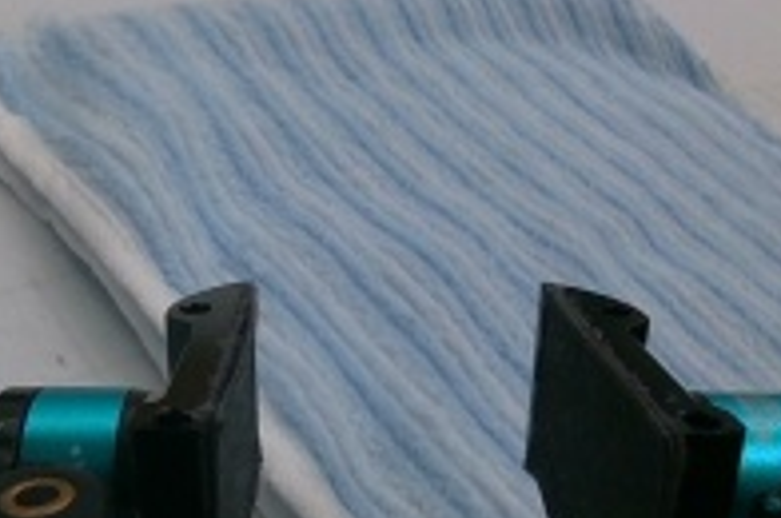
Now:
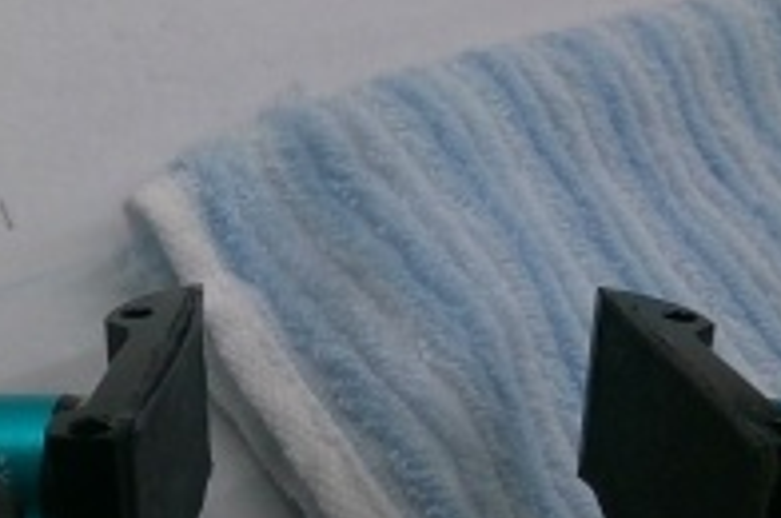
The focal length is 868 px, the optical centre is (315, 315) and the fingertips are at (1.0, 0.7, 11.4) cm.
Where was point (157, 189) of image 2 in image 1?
out of view
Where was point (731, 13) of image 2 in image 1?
out of view
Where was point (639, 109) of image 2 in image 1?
[291, 38]
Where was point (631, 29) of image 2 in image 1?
out of view
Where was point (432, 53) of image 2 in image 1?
[148, 2]
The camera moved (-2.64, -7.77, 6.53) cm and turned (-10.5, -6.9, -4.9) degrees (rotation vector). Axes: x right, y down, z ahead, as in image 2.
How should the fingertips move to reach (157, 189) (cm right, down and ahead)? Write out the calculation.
Match in image 1: out of view, so can't triangulate
Estimated depth ≈ 12.9 cm
Right of the camera = (x − centre x) × depth / focal length = (157 − 315) × 12.9 / 868 = -2.3 cm
Down from the camera = (y − centre y) × depth / focal length = (189 − 315) × 12.9 / 868 = -1.9 cm
Offset = (right, down, depth) − fingertips = (-2.3, -1.9, 12.9) − (1.0, 0.7, 11.4) = (-3.3, -2.6, 1.5) cm
Would closing now pinch that exact spot? no
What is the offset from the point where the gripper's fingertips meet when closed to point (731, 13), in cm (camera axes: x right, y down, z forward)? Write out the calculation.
Match in image 1: out of view, so can't triangulate
Estimated depth ≈ 17.3 cm
Right of the camera = (x − centre x) × depth / focal length = (731 − 315) × 17.3 / 868 = 8.3 cm
Down from the camera = (y − centre y) × depth / focal length = (13 − 315) × 17.3 / 868 = -6.0 cm
Offset = (right, down, depth) − fingertips = (8.3, -6.0, 17.3) − (1.0, 0.7, 11.4) = (7.3, -6.7, 5.9) cm
Would closing now pinch that exact spot? no
